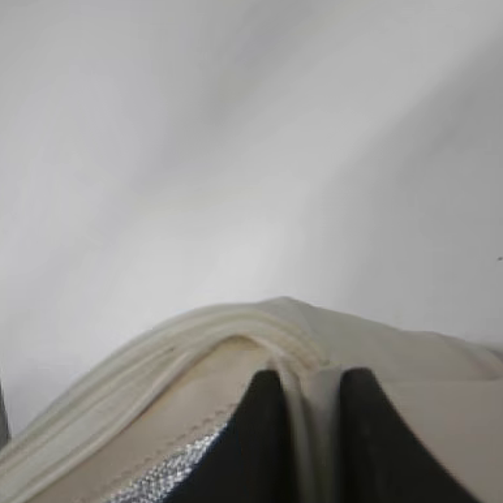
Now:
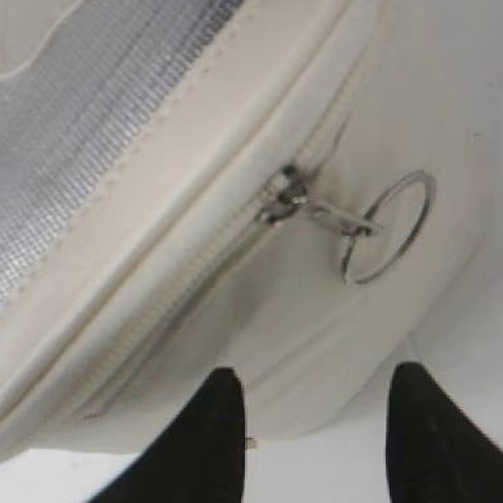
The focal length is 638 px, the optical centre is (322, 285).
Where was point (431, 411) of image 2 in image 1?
on the gripper
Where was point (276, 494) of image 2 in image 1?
out of view
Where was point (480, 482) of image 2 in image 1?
on the gripper
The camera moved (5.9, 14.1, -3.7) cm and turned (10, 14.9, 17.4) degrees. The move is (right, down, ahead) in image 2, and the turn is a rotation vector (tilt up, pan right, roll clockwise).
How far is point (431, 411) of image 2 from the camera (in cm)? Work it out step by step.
Match in image 1: it moves with the camera, so can't triangulate
Depth by eye ≈ 9.8 cm
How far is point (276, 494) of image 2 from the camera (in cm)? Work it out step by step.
Match in image 1: out of view, so can't triangulate
Depth by eye ≈ 24.5 cm
